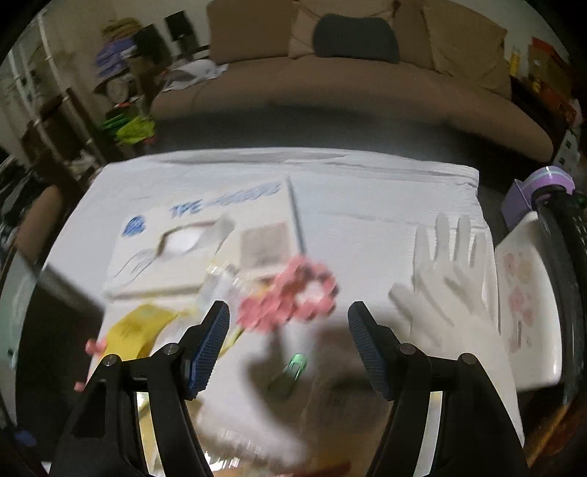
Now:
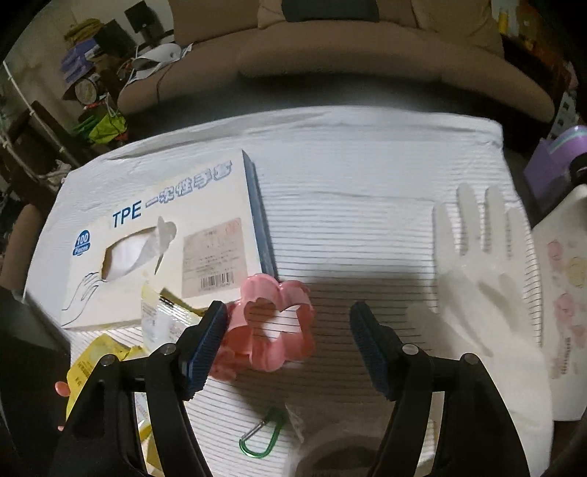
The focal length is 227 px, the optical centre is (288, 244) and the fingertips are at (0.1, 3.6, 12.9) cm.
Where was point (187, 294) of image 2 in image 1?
[245, 268]
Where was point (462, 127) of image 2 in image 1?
[445, 172]
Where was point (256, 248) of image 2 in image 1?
[296, 242]
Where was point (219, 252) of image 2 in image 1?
[269, 243]
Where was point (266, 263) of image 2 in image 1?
[302, 252]
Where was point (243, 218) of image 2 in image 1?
[288, 223]
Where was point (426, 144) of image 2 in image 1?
[417, 184]
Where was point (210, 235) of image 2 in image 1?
[262, 231]
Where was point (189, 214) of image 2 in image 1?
[245, 215]
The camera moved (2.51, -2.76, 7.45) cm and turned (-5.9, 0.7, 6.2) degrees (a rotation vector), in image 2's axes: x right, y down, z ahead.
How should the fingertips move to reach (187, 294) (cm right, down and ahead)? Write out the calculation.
Match in image 1: (245, 268)
Lens distortion: too large to triangulate
Estimated depth: about 13.7 cm
Right of the camera: about -6.7 cm
Down from the camera: about 3.3 cm
Offset = (right, down, depth) - fingertips = (-6.7, 3.3, 13.7) - (0.1, 3.6, 12.9) = (-6.8, -0.3, 0.8) cm
Would the fingertips close on that exact spot? no
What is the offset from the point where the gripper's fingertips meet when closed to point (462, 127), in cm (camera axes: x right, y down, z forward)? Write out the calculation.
Match in image 1: (445, 172)
Lens distortion: too large to triangulate
Estimated depth: about 14.5 cm
Right of the camera: about 16.5 cm
Down from the camera: about -11.1 cm
Offset = (right, down, depth) - fingertips = (16.5, -11.1, 14.5) - (0.1, 3.6, 12.9) = (16.4, -14.7, 1.6) cm
Would the fingertips close on that exact spot? no
